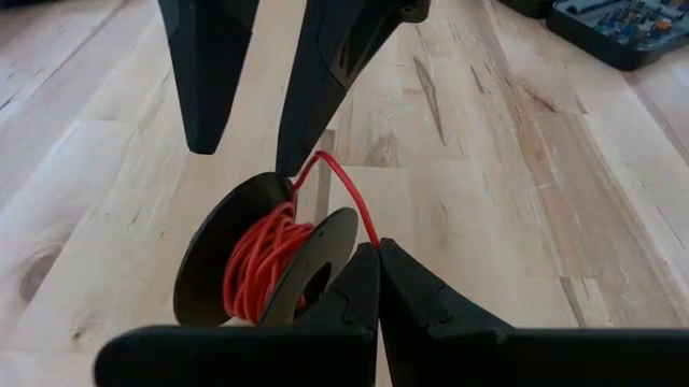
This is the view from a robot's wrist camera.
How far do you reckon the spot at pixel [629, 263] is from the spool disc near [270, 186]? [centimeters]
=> Approx. 18.2 cm.
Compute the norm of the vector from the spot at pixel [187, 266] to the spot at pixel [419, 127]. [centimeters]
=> Approx. 17.2 cm.
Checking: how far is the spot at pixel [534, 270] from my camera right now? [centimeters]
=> Approx. 17.3 cm.
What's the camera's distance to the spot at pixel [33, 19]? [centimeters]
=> Approx. 31.3 cm.
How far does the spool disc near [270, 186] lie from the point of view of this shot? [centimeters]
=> Approx. 12.6 cm.
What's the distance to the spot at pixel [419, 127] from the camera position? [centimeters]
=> Approx. 23.4 cm.
